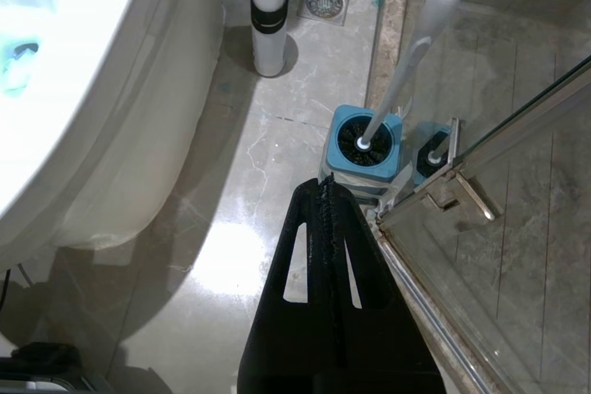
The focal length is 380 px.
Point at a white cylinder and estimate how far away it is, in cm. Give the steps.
Position in the image: (271, 64)
Endpoints: (253, 38), (285, 38)
Apparent span = 285 - 253 = 32 px
True span ≈ 5.6 cm
Depth = focal length · true span / apparent span = 380 · 5.6 / 32 = 66.5 cm
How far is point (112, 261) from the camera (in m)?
0.648
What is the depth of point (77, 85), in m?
0.278
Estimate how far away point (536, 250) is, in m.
0.333
